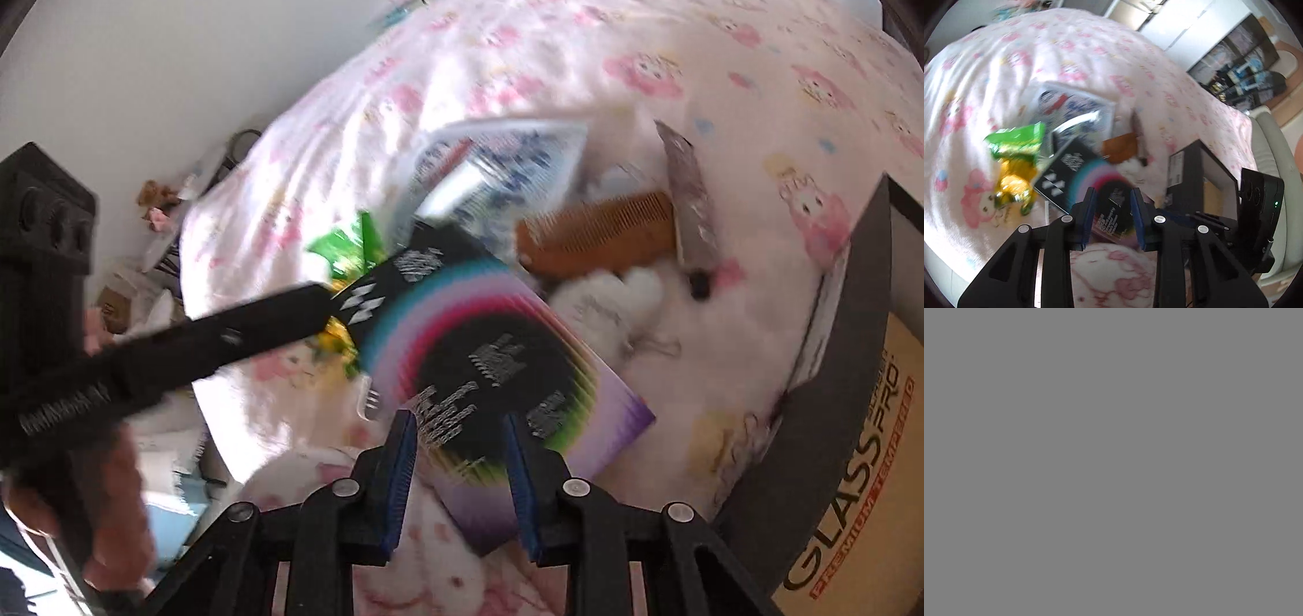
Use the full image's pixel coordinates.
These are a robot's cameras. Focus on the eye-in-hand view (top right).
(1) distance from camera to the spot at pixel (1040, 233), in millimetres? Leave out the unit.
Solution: 67
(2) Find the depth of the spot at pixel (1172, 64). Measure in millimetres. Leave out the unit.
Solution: 756
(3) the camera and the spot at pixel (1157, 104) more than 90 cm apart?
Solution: no
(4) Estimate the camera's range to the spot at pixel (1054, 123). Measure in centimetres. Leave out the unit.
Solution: 23.0
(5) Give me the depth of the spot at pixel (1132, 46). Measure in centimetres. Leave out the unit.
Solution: 58.1
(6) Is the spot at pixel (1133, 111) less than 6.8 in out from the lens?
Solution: no
